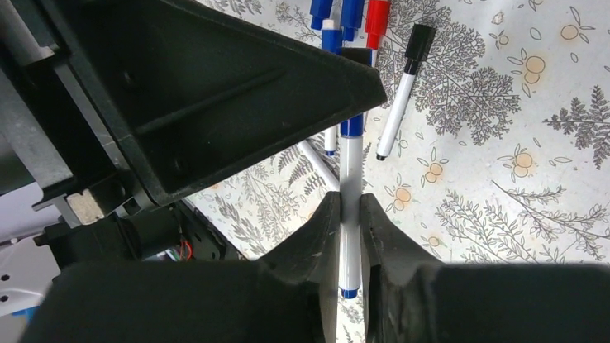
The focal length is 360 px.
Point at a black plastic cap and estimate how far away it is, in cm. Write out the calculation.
Position in the image: (419, 44)
Edges: (414, 59), (425, 25)
Apparent size = √((425 − 414)² + (59 − 25)²) = 36 px
True size ≈ 2.3 cm
Distance from the camera = focal length × true size / apparent size = 360 × 2.3 / 36 = 23.0 cm
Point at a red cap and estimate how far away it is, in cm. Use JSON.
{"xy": [378, 4], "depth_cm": 25.2}
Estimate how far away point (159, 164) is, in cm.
10.7
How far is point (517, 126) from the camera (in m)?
0.228
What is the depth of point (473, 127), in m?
0.244
